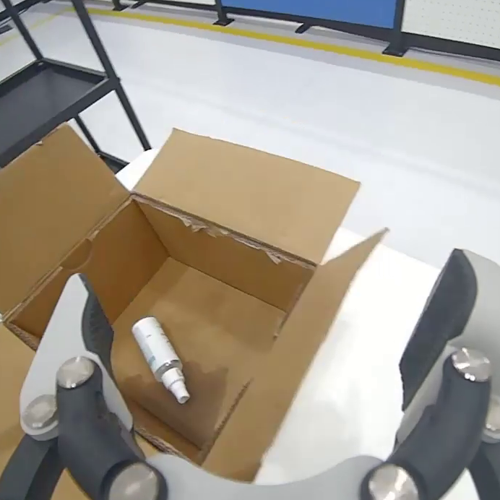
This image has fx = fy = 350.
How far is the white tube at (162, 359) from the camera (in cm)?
48.2
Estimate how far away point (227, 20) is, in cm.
265.3
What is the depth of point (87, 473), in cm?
6.3
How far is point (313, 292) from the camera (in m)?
0.359
